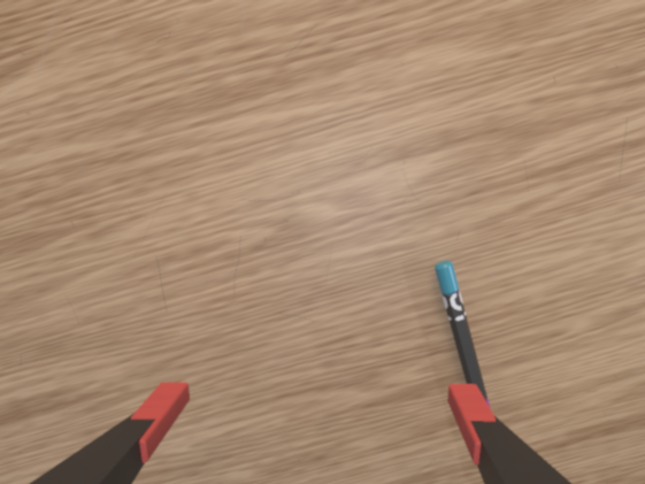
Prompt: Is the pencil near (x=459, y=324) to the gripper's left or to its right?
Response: I'd say right.

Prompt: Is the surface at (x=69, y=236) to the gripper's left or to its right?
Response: I'd say left.

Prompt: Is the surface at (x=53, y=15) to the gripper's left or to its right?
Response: I'd say left.

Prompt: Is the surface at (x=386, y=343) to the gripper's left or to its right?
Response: I'd say right.

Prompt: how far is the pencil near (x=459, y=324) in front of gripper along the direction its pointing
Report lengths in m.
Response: Close to 0.031 metres.

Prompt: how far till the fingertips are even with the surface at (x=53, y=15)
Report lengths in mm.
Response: 30 millimetres ahead.

